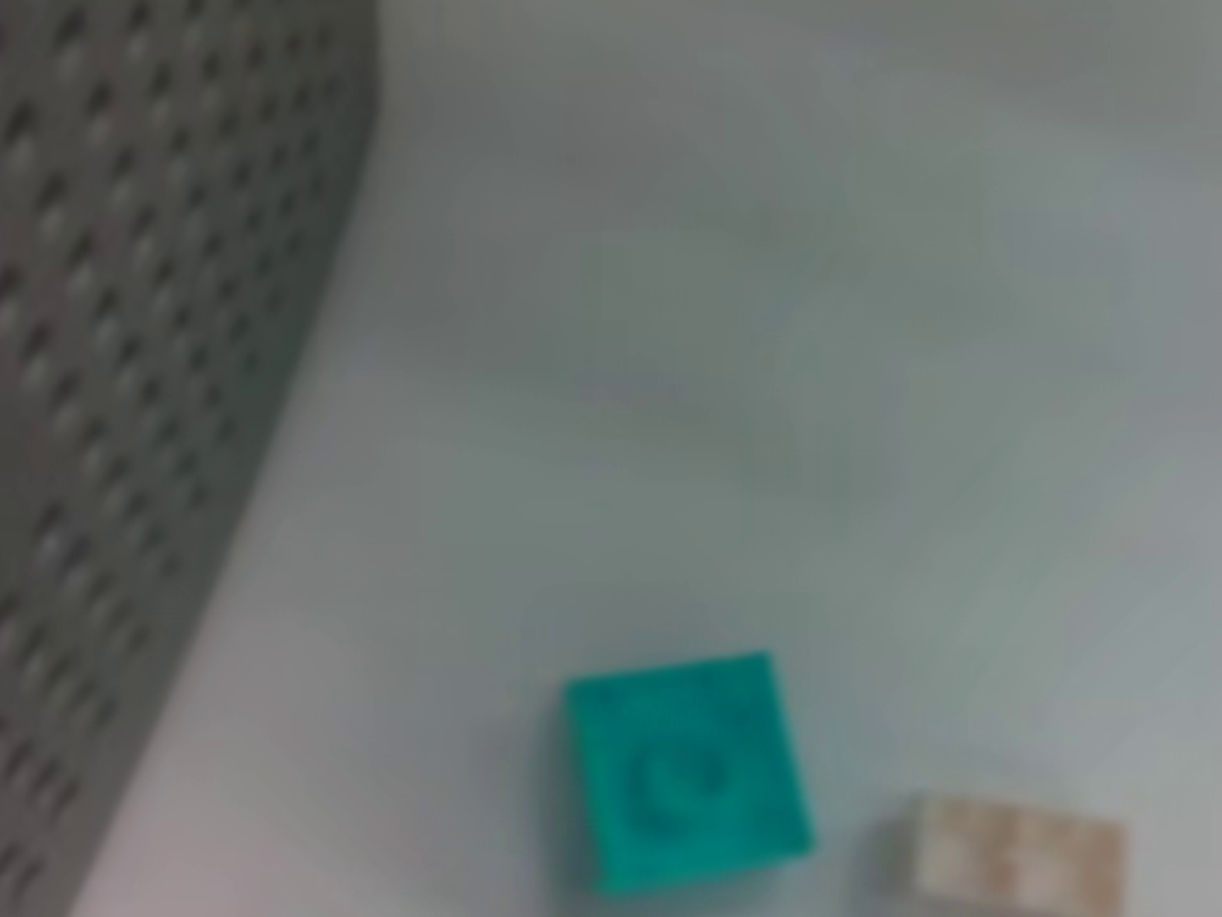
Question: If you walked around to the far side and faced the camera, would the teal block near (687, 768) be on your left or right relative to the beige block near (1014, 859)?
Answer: right

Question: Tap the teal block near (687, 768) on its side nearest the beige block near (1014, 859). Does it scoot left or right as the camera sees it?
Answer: left

